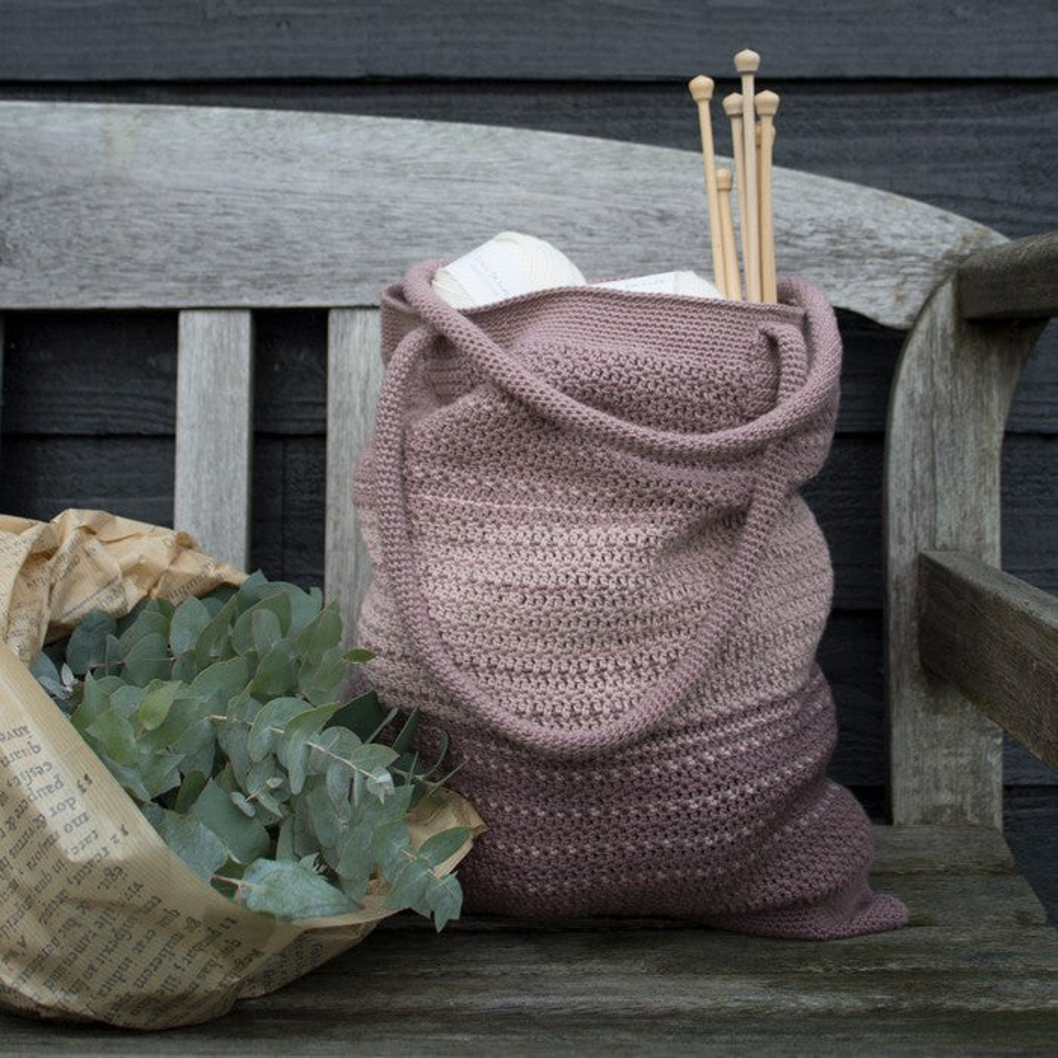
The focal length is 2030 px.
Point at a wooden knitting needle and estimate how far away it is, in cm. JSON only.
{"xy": [750, 170], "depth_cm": 125.2}
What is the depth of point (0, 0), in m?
1.507
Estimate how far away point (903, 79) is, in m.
1.510
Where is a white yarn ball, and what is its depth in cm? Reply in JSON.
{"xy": [505, 271], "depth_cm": 124.5}
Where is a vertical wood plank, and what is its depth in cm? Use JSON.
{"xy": [942, 519], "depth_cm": 142.9}
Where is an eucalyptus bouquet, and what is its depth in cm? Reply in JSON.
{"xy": [257, 750], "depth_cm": 110.4}
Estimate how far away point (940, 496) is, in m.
1.428
